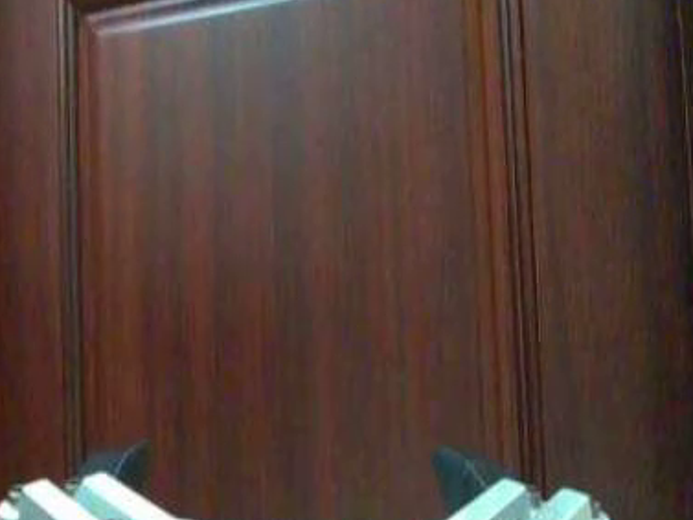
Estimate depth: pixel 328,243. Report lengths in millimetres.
It's about 550 millimetres away.

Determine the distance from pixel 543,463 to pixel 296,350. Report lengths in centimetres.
I get 21.8 centimetres.

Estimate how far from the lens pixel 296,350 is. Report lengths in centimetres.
About 55.1 centimetres.

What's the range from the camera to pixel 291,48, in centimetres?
Around 56.2 centimetres.

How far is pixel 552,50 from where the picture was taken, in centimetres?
Around 52.7 centimetres.

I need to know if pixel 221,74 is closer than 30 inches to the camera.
Yes.

